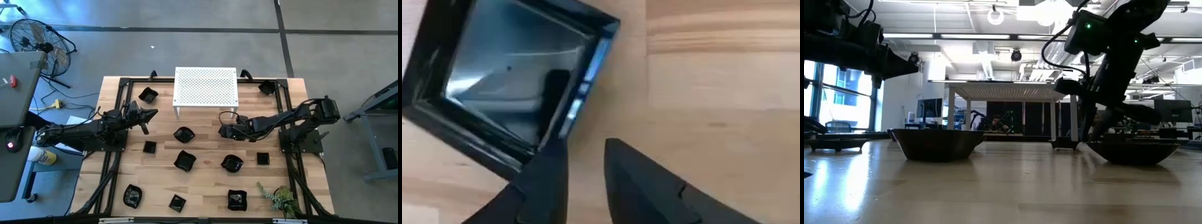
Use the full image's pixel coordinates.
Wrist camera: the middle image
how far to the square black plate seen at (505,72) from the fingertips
Estimated at 1.6 in.
